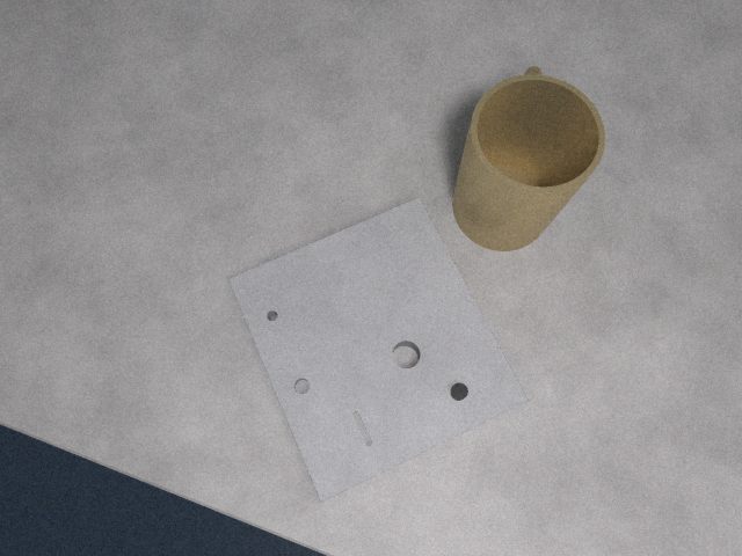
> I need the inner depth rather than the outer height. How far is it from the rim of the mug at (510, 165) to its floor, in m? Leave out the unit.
0.111
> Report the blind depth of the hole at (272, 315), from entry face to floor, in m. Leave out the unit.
0.015
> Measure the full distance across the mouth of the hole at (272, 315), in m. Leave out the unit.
0.008
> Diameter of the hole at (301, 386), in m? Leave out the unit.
0.011
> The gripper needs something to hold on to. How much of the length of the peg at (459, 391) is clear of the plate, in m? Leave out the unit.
0.008
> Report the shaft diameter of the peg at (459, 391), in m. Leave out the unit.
0.012
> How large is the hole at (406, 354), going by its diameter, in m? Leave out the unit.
0.020
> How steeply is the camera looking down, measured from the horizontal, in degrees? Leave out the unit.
72
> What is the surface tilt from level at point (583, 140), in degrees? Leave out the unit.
89
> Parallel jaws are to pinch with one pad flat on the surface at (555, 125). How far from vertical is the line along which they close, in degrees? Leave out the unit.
88
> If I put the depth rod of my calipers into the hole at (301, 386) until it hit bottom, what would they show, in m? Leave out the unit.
0.009
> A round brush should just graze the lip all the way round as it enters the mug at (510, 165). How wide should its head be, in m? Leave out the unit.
0.078
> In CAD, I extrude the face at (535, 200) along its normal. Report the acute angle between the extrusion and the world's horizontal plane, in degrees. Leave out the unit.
1
